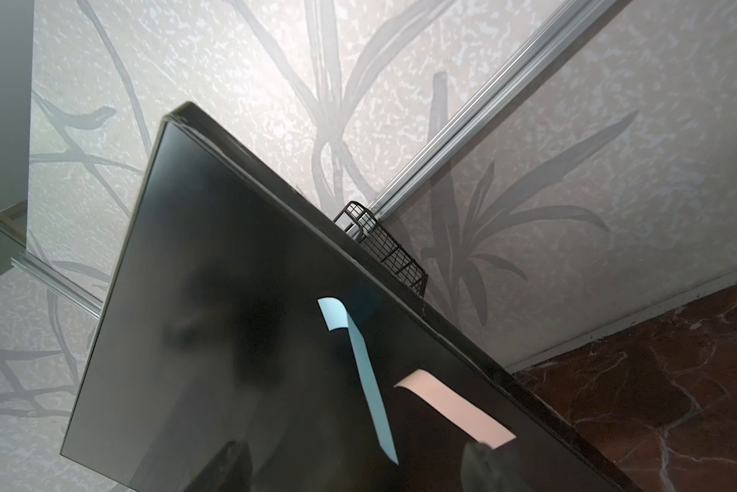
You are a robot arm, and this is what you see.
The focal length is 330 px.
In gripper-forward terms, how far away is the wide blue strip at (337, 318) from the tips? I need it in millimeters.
73 mm.
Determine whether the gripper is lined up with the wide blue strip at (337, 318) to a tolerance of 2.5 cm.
Yep.
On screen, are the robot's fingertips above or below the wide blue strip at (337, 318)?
Below.
